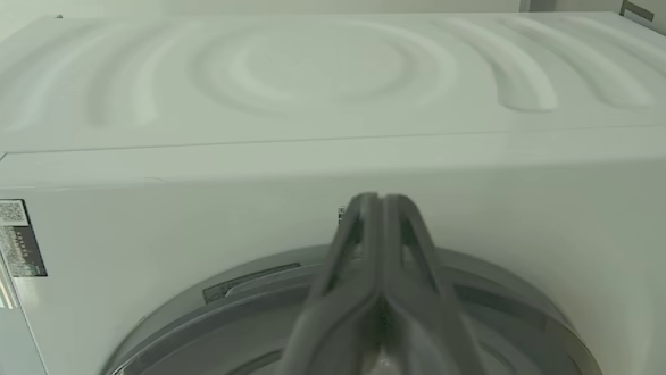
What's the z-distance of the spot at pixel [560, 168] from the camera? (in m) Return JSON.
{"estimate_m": 0.385}
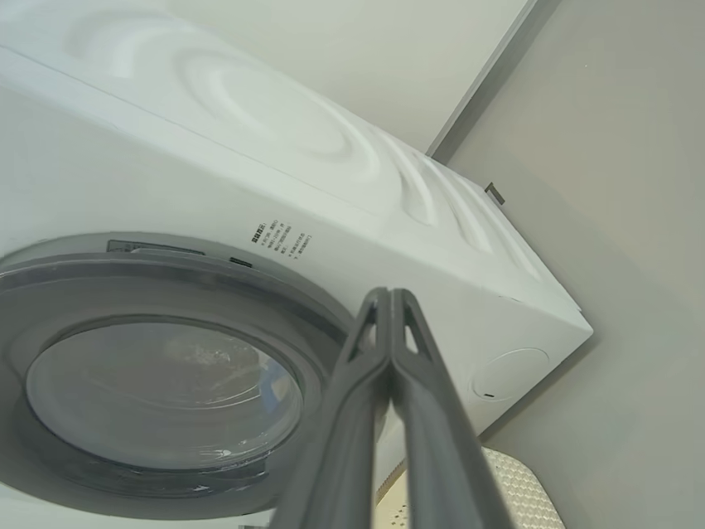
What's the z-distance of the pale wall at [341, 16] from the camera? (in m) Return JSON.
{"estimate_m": 0.753}
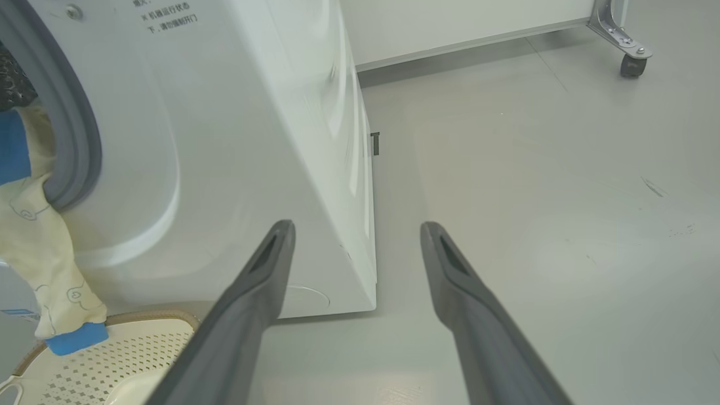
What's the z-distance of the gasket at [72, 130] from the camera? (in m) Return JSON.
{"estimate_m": 0.213}
